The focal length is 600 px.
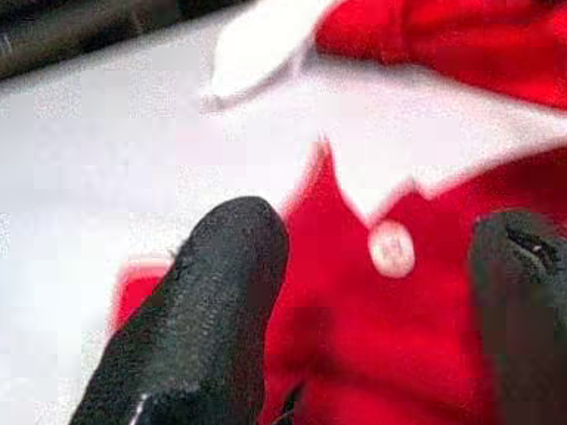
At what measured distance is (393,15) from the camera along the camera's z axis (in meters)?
0.41

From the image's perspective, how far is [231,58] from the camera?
52.1 cm

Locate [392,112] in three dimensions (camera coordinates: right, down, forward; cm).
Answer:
(6.8, -6.2, 37.1)

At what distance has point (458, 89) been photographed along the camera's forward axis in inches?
14.70

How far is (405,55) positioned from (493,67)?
7.2 centimetres

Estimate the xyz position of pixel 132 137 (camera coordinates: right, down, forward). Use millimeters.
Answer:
(-110, -54, 440)

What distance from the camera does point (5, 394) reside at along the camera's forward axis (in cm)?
24.2

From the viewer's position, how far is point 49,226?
1.163ft

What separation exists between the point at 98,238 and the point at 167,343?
27.5 cm

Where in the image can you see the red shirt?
(406, 351)

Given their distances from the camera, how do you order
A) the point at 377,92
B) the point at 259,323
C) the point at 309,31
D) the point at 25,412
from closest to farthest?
the point at 259,323, the point at 25,412, the point at 377,92, the point at 309,31

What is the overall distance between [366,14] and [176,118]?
16.2cm

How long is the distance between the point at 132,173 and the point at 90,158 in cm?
5.4

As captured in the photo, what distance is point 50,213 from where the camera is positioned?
0.37 metres

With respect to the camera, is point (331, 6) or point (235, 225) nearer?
point (235, 225)

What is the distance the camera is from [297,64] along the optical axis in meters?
0.48

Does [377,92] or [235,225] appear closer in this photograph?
[235,225]

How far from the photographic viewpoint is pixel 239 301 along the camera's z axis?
0.07 meters
